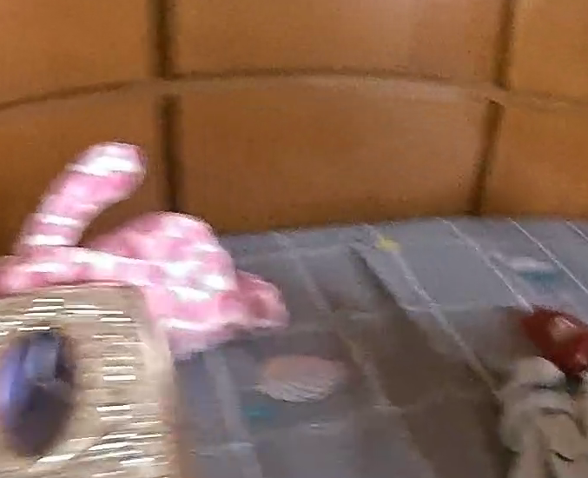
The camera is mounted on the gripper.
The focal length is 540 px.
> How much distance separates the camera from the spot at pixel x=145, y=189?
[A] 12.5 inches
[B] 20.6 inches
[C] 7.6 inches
B
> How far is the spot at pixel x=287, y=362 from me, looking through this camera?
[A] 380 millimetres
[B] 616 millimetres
A
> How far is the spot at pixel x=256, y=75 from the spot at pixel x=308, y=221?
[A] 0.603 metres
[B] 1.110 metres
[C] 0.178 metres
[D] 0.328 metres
C
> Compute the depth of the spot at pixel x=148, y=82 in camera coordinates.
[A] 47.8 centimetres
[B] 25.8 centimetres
A
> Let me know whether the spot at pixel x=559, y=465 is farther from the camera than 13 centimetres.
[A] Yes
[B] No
A
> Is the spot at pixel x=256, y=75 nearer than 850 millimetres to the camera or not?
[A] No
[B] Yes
B
